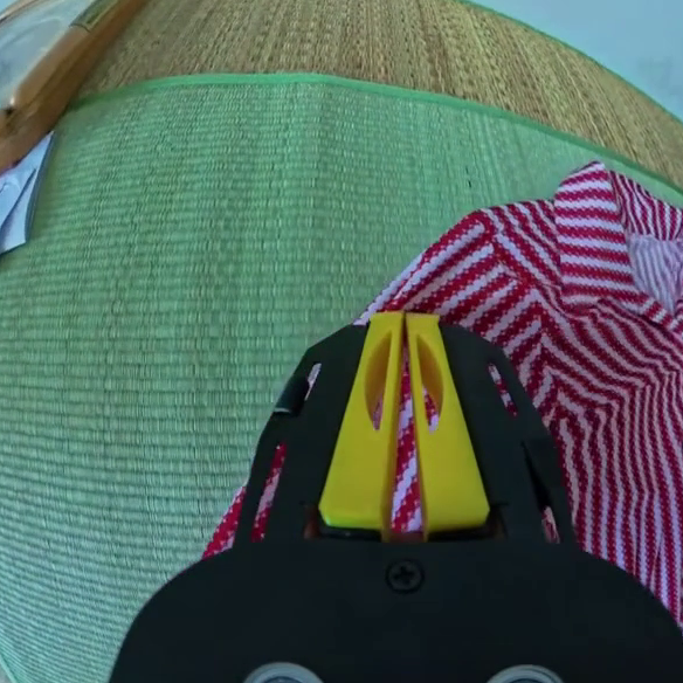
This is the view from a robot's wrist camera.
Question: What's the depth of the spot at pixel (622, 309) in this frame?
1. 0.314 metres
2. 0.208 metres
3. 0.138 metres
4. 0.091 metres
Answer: 2

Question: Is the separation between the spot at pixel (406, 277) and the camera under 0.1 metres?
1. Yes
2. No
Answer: 2

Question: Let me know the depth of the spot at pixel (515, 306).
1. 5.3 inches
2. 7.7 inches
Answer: 2

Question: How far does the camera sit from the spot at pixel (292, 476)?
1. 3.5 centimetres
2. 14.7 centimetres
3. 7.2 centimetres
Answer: 3

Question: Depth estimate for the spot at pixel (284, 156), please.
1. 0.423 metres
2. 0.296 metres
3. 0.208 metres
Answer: 3

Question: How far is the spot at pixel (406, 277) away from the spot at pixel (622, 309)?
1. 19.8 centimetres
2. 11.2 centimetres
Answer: 1

